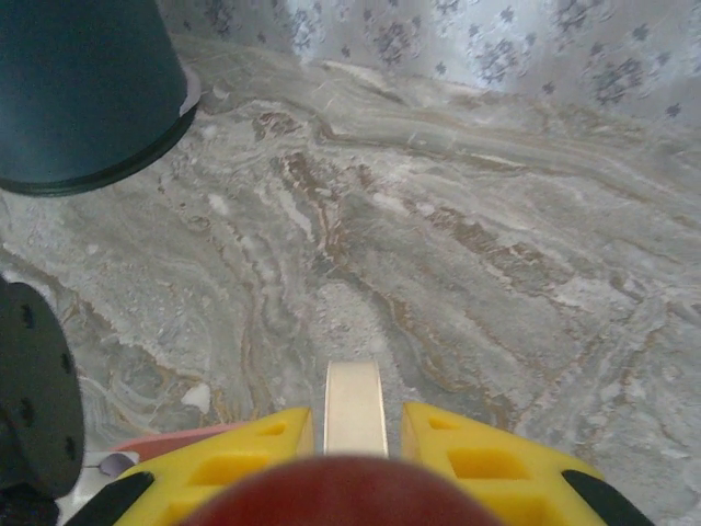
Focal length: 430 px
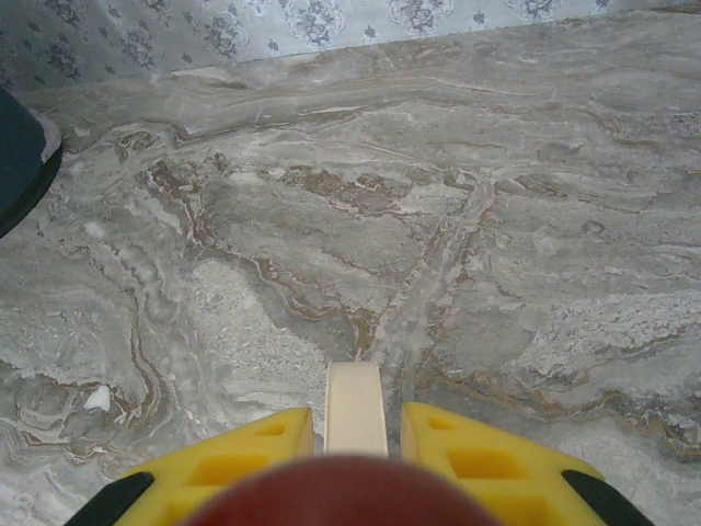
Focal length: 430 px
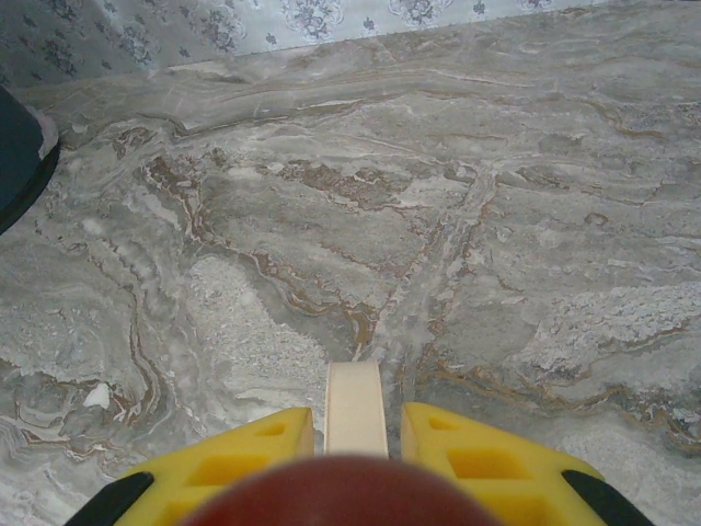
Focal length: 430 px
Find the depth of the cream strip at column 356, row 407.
Looks like 15.9 cm.
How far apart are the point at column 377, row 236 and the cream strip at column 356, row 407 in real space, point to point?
Approximately 18.6 cm.
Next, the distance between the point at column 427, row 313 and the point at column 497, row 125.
It comes to 18.5 cm.
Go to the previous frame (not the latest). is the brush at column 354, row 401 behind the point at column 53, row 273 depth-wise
No
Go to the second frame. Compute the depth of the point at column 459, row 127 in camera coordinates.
Roughly 38.2 cm.
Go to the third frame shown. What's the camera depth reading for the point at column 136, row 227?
Its depth is about 39.5 cm.
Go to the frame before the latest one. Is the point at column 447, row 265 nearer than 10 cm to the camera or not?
No
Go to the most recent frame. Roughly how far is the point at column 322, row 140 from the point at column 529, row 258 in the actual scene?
About 21.6 cm apart.
